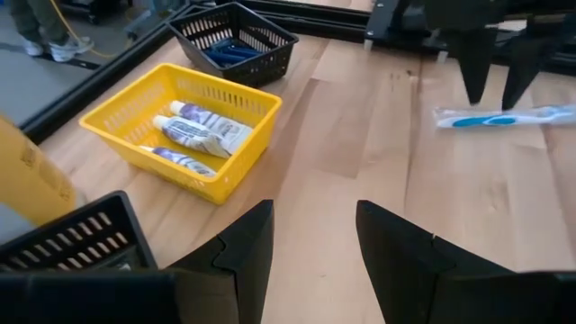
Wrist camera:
Q: Quick check: fingertips to the black bin @ (227, 22), along the approach axis, how far? Roughly is fine. Answer in a sentence.
A: The black bin @ (227, 22) is 0.39 metres ahead.
Q: Would the gripper still be short of the yellow bin @ (119, 121) after advancing 0.3 metres in the direction it points? Reply YES or NO.
A: NO.
Q: Estimate how far the black bin @ (227, 22) sits to the left or right of the gripper tips. Roughly is fine. Tell me briefly.
A: Roughly 0.11 metres to the left.
Q: Operator check: the yellow bin @ (119, 121) left or right of TCP? Answer in a sentence.
A: It's left for the yellow bin @ (119, 121).
Q: Align with the toothbrush @ (549, 113): left or right? Tell me briefly.
A: Right, I think.
Q: Is the toothbrush @ (549, 113) beyond where the jaws end up after a 0.11 metres advance along their pointing direction? Reply YES or NO.
A: YES.
